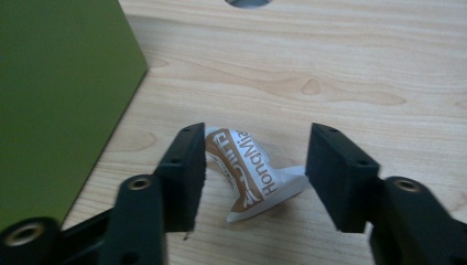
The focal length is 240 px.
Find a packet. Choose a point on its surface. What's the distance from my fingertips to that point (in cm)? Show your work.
Where the fingertips would meet: pixel (252, 146), depth ~ 11.2 cm
Packet: pixel (250, 175), depth ~ 10.8 cm
Forward = object depth - fingertip depth = 10.8 - 11.2 = -0.4 cm
Right of the fingertips ~ -0.1 cm
Down from the fingertips ~ 1.3 cm
Total distance = sqrt(forward**2 + right**2 + down**2) = sqrt((-0.4)**2 + (-0.1)**2 + 1.3**2) = 1.4 cm
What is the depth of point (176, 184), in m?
0.071
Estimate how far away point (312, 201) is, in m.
0.122
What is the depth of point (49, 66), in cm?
10.0
